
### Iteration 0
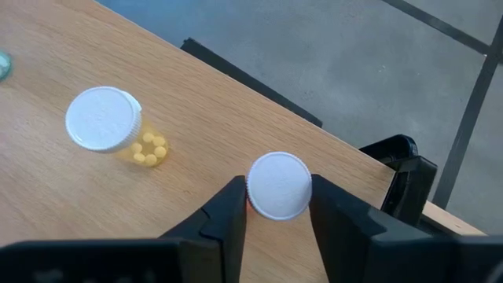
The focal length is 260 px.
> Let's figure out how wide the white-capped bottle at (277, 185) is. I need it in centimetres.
2.5 cm

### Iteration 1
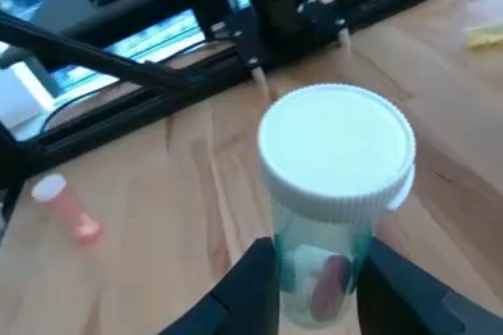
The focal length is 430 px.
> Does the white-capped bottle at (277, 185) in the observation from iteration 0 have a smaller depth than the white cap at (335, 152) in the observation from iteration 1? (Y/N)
N
